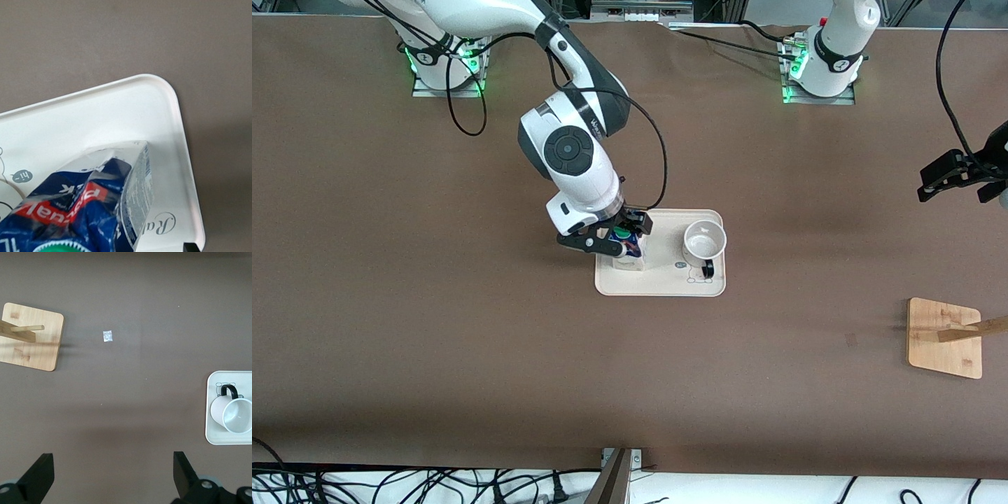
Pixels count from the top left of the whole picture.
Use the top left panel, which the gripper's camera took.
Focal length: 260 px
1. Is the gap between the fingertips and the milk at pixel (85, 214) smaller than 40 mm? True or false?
false
